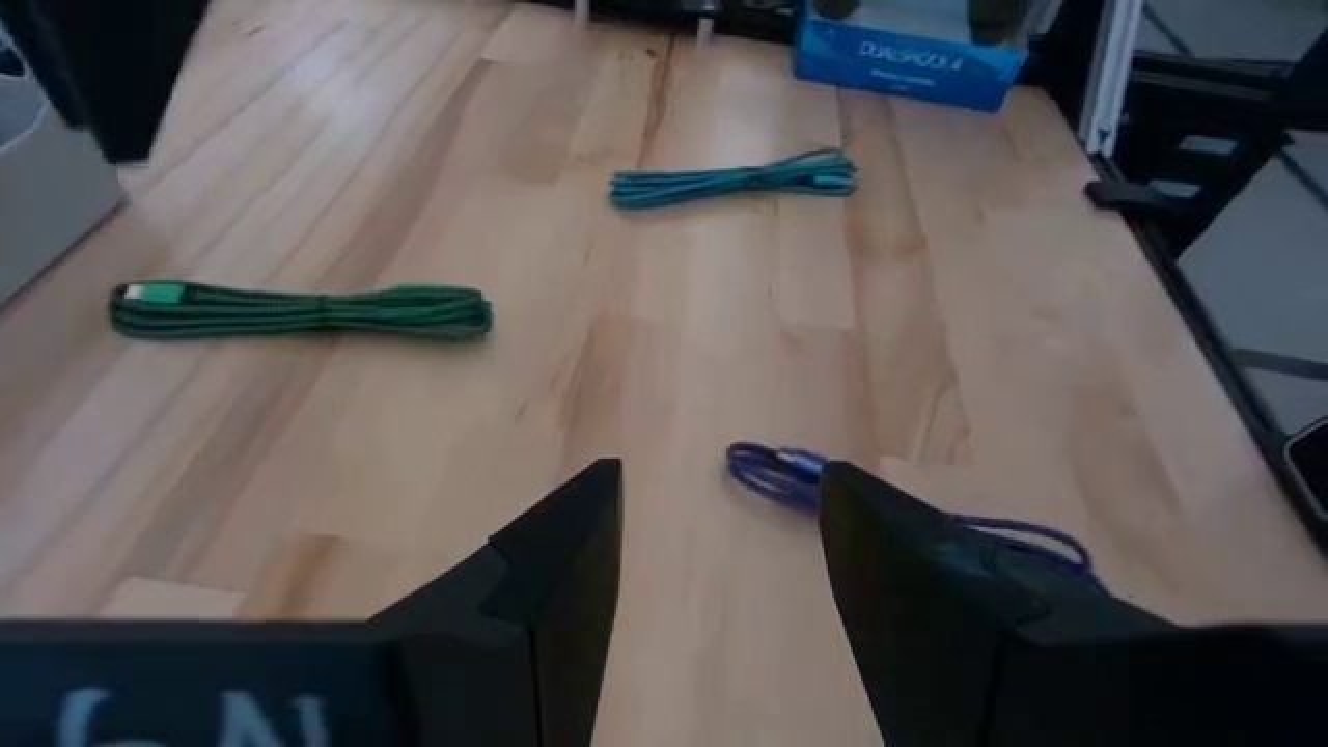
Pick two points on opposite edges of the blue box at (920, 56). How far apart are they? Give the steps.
Actual span: about 18.1 cm
Edges: (795, 56), (1026, 56)
Span in pixels = 1026 - 795 = 231 px
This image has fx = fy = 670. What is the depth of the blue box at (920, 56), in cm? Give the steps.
Distance = focal length * actual span / span in pixels = 670 * 18.1 / 231 = 52.5 cm
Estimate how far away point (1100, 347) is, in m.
0.38
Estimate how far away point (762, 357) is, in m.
0.34
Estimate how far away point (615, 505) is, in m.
0.10
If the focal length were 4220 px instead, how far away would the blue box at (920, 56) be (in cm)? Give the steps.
Distance = focal length * actual span / span in pixels = 4220 * 18.1 / 231 = 330.7 cm
